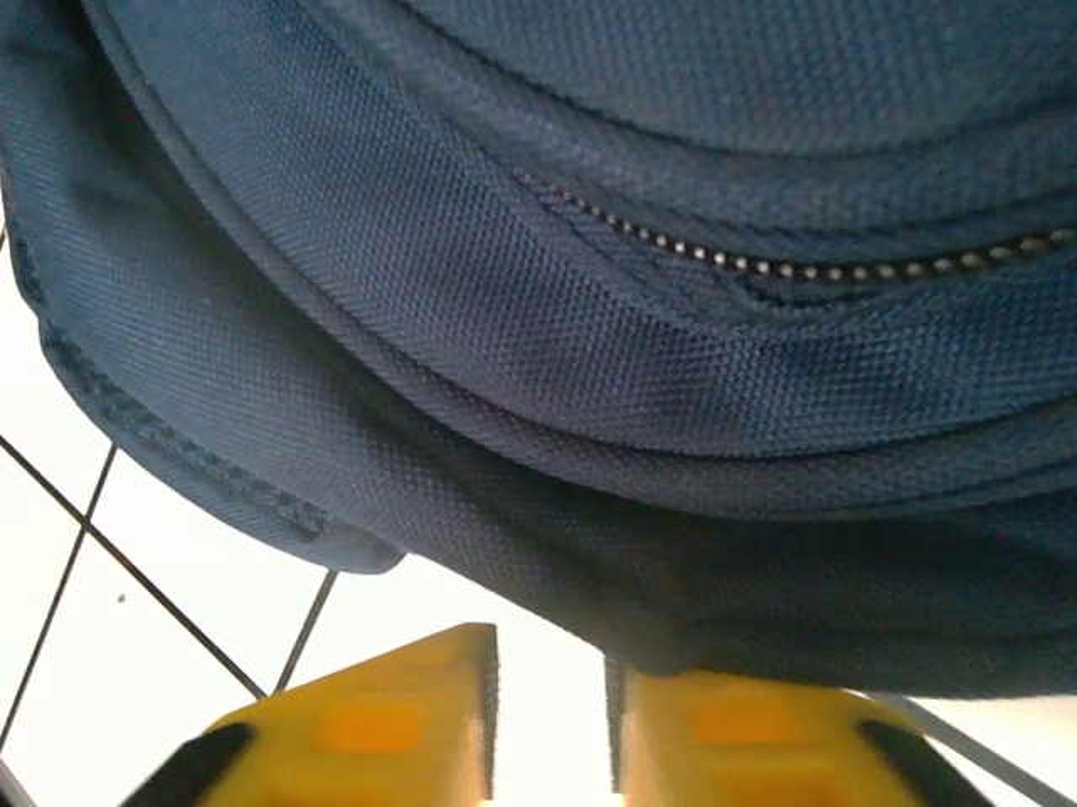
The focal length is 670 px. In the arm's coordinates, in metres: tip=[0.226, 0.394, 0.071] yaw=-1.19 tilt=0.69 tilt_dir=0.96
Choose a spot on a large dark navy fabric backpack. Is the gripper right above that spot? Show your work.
Large dark navy fabric backpack: at (709, 360)
Where the gripper would land: (661, 589)
Gap right in the image ≈ 0.027 m
Gap up in the image ≈ 0.036 m
Image right, in the arm's axes = (cos(yaw), sin(yaw)) = (cos(-1.19), sin(-1.19)) = (0.372, -0.928)
Image up, in the arm's axes = (-sin(yaw), cos(yaw)) = (0.928, 0.372)
Move = gap right × image right + gap up × image up = 0.027 × (0.372, -0.928) + 0.036 × (0.928, 0.372) = (0.043, -0.012) m
New position = tip + move = (0.226, 0.394) + (0.043, -0.012) = (0.269, 0.382) m
Length of the move = √(0.043² + (-0.012)²) = 0.045 m
Lined up (within 0.02 m)? 0.045 ≥ 0.02, so no
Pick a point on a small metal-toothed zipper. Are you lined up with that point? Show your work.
Small metal-toothed zipper: at (966, 261)
Where the gripper would land: (661, 589)
Gap right in the image ≈ 0.050 m
Gap up in the image ≈ 0.044 m
Image right, in the arm's axes = (cos(yaw), sin(yaw)) = (cos(-1.19), sin(-1.19)) = (0.372, -0.928)
Image up, in the arm's axes = (-sin(yaw), cos(yaw)) = (0.928, 0.372)
Move = gap right × image right + gap up × image up = 0.050 × (0.372, -0.928) + 0.044 × (0.928, 0.372) = (0.059, -0.030) m
New position = tip + move = (0.226, 0.394) + (0.059, -0.030) = (0.285, 0.364) m
Length of the move = √(0.059² + (-0.030)²) = 0.066 m
Lined up (within 0.02 m)? 0.066 ≥ 0.02, so no
